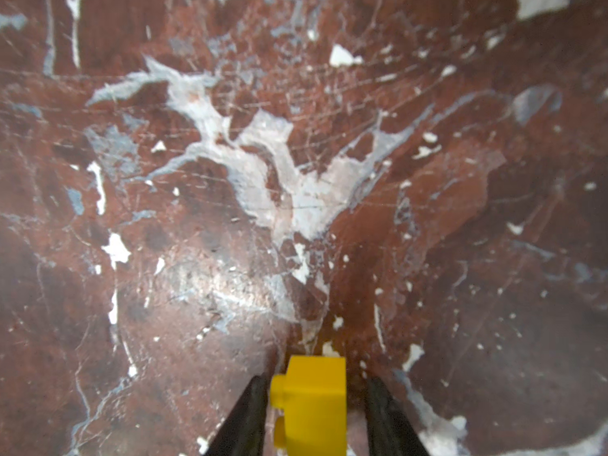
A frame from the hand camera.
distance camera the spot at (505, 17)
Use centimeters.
6.9 centimeters
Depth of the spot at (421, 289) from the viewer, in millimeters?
86 millimeters
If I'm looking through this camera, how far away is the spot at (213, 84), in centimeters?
8.3 centimeters
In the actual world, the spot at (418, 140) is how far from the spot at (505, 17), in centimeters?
3.4 centimeters
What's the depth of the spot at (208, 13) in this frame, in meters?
0.079 meters
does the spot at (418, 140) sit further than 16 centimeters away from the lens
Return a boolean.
False
